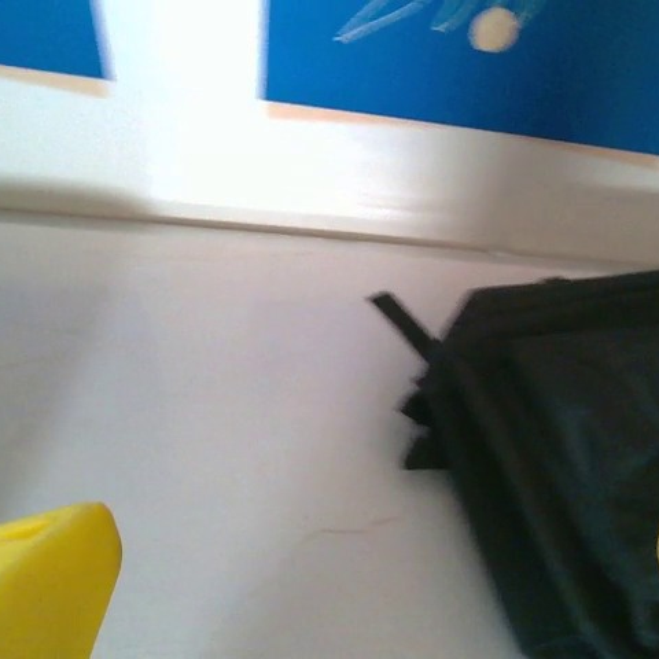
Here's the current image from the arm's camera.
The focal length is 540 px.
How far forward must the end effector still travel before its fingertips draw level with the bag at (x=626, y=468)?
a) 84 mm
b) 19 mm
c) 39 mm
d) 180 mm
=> d)
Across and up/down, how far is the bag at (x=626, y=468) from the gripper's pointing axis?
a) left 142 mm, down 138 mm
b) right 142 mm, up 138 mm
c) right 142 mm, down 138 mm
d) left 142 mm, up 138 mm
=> c)
